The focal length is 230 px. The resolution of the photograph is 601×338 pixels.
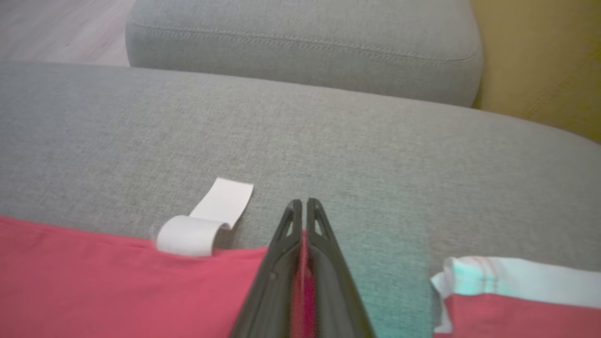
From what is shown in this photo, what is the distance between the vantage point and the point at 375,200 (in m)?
0.140

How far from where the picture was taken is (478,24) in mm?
328

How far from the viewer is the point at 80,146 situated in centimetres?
15.4

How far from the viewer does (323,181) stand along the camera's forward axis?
146 millimetres

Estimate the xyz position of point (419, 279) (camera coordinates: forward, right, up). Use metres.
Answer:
(0.118, 0.061, -0.047)

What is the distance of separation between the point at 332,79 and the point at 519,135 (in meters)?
0.213

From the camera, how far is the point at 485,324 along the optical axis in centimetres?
8.9

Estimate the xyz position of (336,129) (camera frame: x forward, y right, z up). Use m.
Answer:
(0.174, 0.027, 0.044)

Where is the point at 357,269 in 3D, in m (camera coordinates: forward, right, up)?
(0.119, 0.029, -0.042)

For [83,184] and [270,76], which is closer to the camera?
[83,184]

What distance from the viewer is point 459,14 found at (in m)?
0.314

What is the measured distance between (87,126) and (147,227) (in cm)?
10.8

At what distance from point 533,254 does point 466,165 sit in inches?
2.61

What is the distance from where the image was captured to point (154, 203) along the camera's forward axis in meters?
0.133

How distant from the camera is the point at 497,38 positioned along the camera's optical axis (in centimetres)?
31.0

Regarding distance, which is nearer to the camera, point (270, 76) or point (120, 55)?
point (270, 76)

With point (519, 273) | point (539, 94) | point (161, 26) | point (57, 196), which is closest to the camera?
point (519, 273)

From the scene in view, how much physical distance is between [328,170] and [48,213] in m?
0.168

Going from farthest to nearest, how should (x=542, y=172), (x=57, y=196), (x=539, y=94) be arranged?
1. (x=539, y=94)
2. (x=542, y=172)
3. (x=57, y=196)

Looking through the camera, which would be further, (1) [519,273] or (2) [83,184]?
(2) [83,184]

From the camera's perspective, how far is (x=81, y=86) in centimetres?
19.6

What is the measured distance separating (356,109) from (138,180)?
0.549 feet

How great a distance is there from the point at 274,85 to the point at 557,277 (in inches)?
8.76
